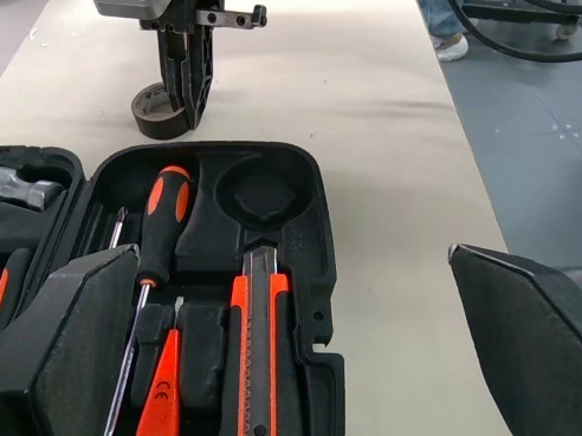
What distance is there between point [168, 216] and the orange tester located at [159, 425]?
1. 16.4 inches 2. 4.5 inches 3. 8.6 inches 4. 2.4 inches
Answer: 2.
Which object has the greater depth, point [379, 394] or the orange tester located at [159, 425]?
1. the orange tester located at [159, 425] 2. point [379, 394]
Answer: 2.
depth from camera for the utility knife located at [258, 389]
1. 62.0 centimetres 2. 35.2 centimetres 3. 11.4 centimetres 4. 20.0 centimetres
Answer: 4.
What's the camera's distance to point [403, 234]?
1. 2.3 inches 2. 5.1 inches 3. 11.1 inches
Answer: 3.
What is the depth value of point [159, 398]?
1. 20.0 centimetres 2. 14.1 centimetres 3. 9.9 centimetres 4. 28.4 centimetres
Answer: 1.
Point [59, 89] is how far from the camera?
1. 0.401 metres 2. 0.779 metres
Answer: 1.
